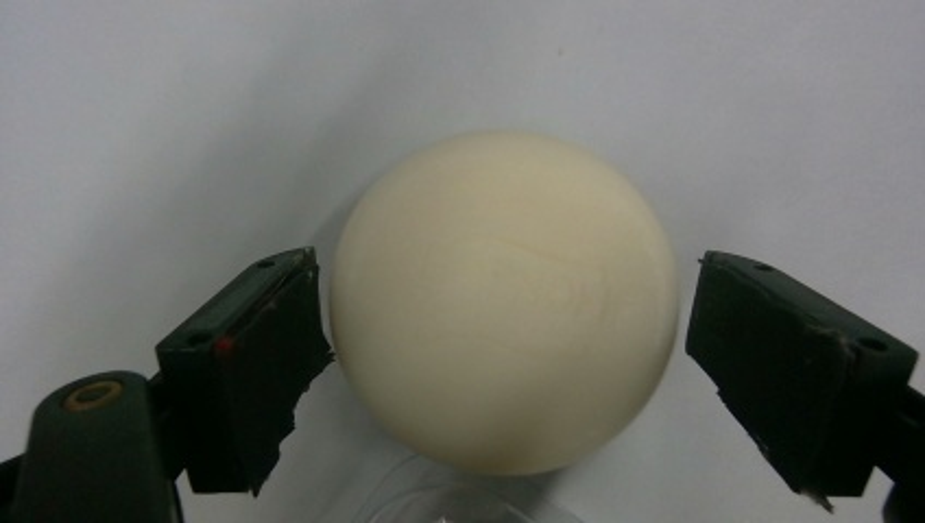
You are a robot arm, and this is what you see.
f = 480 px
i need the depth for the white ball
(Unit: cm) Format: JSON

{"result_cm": 8.1}

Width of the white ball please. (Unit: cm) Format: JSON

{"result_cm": 5.5}

